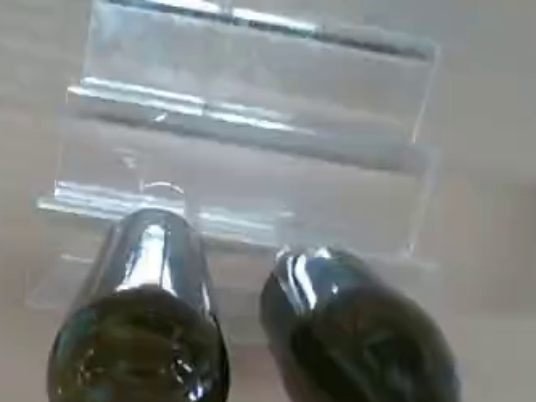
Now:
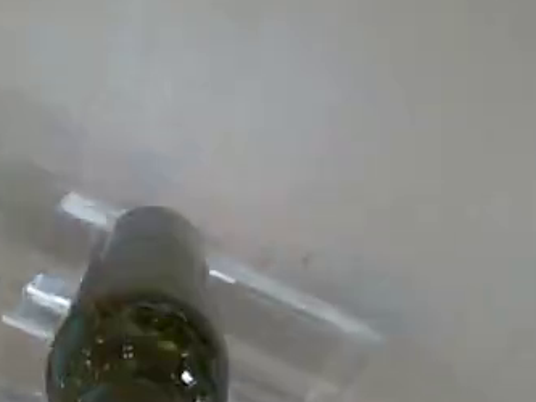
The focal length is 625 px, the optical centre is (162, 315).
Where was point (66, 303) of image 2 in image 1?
[125, 92]
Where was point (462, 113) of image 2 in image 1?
out of view
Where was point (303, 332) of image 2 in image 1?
[359, 65]
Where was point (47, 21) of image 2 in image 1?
out of view
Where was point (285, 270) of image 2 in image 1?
[328, 5]
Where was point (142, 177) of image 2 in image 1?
out of view
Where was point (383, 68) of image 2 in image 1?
out of view
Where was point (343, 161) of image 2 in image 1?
out of view
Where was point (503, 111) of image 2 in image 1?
out of view
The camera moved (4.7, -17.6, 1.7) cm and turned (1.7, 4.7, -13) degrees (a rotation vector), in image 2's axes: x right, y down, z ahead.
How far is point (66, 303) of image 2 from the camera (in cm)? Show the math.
Same point in image 1: (125, 92)
Lens distortion: small
Without the rotation = (125, 92) rotated by (-1.7, -4.7, 13) degrees = (123, 103)
Parallax in y = 103 - 303 = -200 px
Pixels from centre = 103 - 315 = -212 px
Depth = (focal length * move down - pixels from centre * move ahead) / parallax = (625 * (-17.6) - (-212) * 1.7) / (-200) = (-11000 - (-360.4)) / (-200) = -10639.6 / (-200) = 53.2 cm
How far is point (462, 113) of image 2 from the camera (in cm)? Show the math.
Same point in image 1: out of view, so can't triangulate
Estimated depth ≈ 49.1 cm
